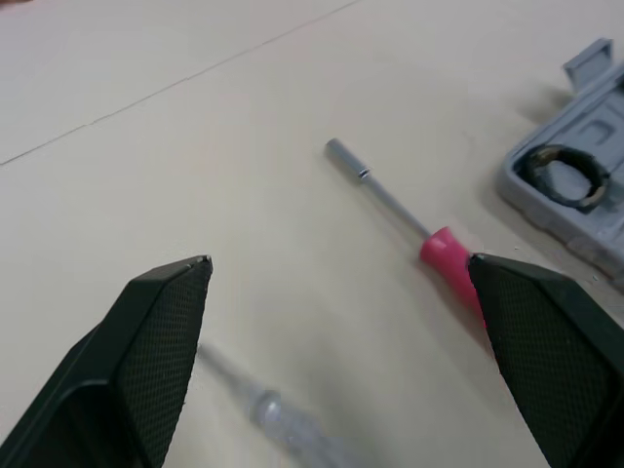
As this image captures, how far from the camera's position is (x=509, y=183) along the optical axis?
8.16 inches

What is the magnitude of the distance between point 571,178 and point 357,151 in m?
0.12

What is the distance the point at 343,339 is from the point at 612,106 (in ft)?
0.75

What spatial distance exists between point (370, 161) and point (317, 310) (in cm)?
9.9

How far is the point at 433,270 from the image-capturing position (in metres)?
0.19

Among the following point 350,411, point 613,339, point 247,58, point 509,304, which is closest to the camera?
point 613,339

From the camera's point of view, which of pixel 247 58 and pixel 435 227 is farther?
pixel 247 58

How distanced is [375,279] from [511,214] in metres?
0.09

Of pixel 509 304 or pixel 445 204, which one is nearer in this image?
pixel 509 304

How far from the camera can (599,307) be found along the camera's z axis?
6.5 cm

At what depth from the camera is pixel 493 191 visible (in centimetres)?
21.9

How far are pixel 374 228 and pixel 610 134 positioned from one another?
16.4 cm

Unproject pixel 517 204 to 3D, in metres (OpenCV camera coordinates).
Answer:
(0.116, -0.019, 0.209)

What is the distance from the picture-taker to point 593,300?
0.07m

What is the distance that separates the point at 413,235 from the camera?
0.669 feet

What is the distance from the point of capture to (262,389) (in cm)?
16.2

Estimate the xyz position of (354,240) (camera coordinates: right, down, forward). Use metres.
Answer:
(0.024, 0.001, 0.203)

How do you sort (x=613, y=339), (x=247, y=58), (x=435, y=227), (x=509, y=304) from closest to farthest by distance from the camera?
(x=613, y=339)
(x=509, y=304)
(x=435, y=227)
(x=247, y=58)

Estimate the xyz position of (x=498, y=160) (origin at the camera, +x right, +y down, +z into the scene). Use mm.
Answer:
(116, -47, 230)

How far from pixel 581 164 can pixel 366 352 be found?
6.37 inches

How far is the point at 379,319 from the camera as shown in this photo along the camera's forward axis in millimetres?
180

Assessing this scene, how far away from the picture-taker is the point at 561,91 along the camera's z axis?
26.3 cm

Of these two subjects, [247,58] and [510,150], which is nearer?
[510,150]
